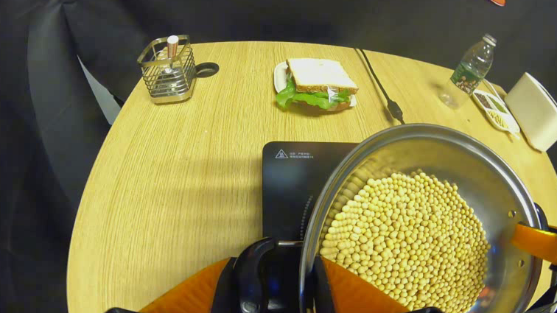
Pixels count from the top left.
What depth does the camera see the pot at <426, 234> at? Answer: Approximately 18.3 cm.
Can you estimate how far the pot at <426, 234> is from the spot at pixel <306, 186>? Answer: Approximately 13.3 cm.
The spot at pixel <384, 11> and the spot at pixel <188, 146>: which one is nearer to the camera? Answer: The spot at pixel <188, 146>.
Can you tell me whether the spot at pixel <310, 13> or the spot at pixel <85, 205> is closer to the camera? Answer: The spot at pixel <85, 205>.
